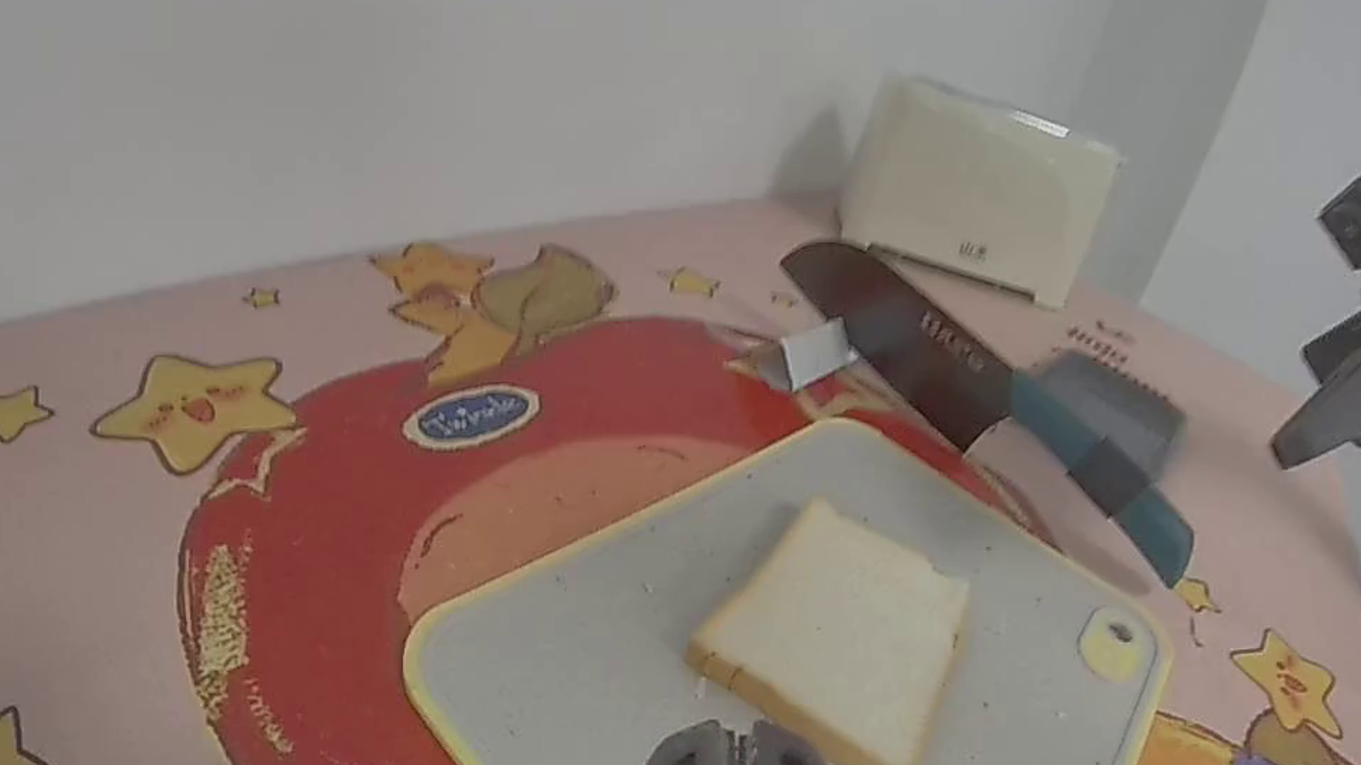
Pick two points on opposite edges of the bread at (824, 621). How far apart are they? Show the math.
Physical span ≈ 7.4 cm
Edges: (755, 574), (939, 699)
Span in pixels = √((939 − 755)² + (699 − 574)²) = 222 px
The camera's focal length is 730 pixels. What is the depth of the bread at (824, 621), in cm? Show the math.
Depth = focal length × physical span ÷ span in pixels = 730 × 7.4 ÷ 222 = 24.3 cm
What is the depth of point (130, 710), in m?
0.154
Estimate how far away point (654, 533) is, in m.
0.272
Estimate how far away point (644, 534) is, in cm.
27.1
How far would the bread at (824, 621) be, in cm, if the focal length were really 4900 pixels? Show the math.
Depth = focal length × physical span ÷ span in pixels = 4900 × 7.4 ÷ 222 = 163.3 cm
